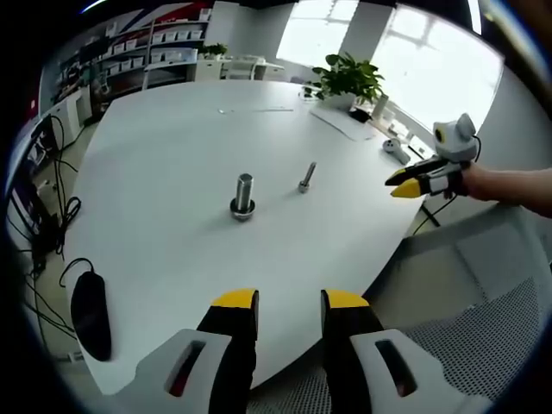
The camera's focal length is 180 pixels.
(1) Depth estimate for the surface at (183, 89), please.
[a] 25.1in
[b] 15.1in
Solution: [a]
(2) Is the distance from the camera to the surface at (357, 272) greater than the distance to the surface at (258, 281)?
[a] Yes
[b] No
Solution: [a]
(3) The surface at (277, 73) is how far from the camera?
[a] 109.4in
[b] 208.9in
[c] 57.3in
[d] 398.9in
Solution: [a]
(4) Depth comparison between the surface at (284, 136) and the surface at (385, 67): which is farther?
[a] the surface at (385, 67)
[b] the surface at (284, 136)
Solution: [a]
